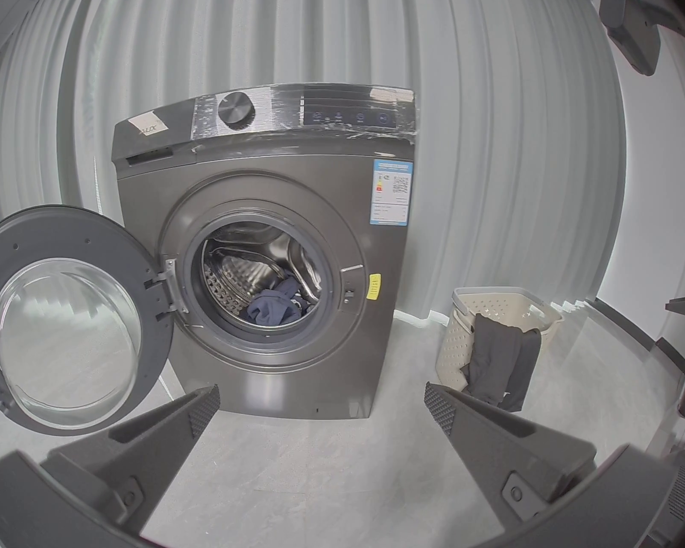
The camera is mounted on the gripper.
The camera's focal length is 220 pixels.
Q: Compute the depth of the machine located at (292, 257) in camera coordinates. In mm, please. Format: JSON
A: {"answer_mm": 684}
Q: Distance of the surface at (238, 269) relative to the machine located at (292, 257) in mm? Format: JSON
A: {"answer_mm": 204}
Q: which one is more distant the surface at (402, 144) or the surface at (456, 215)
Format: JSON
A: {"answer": "surface at (456, 215)"}
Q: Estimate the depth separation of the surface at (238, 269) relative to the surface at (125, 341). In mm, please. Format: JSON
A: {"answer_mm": 411}
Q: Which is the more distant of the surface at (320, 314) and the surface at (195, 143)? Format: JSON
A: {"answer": "surface at (320, 314)"}
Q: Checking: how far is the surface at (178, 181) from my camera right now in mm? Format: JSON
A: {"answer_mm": 319}
